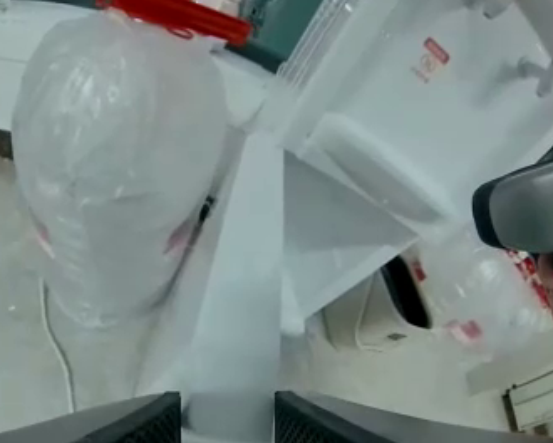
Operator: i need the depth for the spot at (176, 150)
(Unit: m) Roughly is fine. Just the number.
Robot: 0.24
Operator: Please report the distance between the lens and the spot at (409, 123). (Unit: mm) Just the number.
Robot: 290
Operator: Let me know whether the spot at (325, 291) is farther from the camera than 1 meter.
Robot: No.
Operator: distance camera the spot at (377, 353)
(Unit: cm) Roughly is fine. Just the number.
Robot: 72
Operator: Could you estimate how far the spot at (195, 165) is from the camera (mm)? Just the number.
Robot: 278
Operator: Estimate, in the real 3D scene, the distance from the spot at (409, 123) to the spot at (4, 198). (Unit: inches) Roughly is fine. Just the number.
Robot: 32
